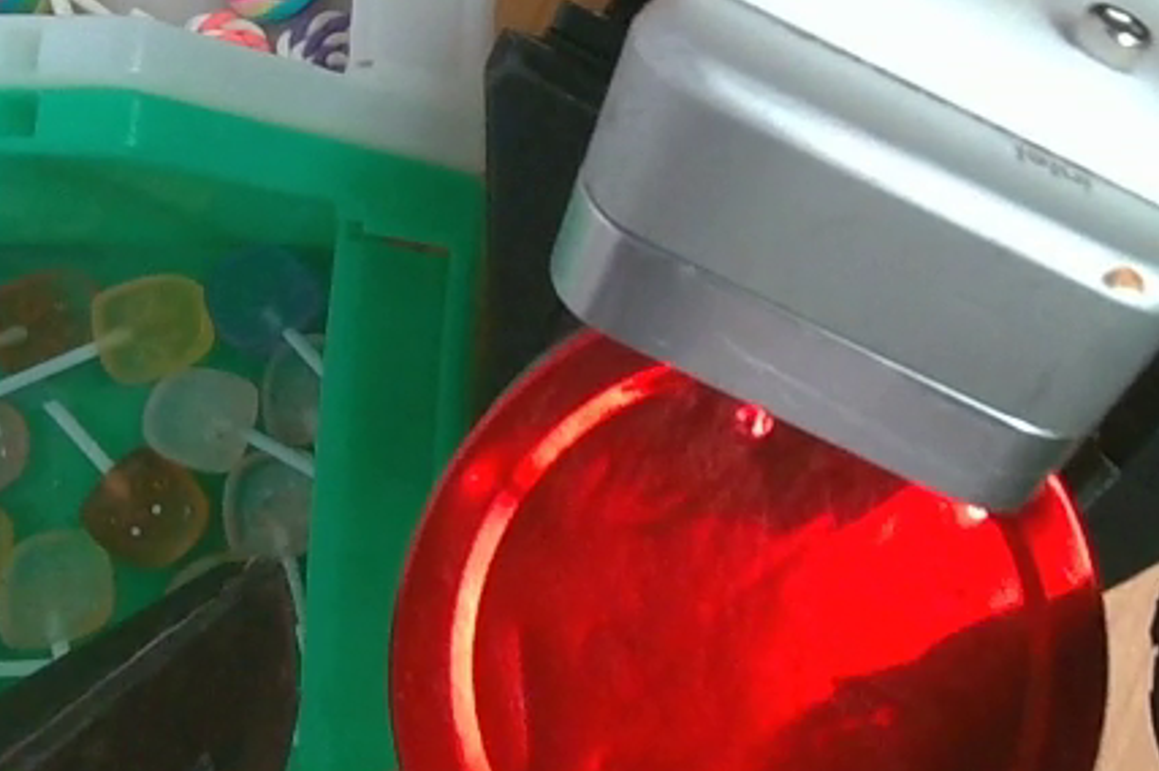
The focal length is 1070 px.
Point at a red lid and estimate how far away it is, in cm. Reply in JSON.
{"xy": [709, 655], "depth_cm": 9.0}
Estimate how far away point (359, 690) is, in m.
0.171
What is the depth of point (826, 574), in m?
0.091
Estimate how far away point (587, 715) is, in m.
0.090
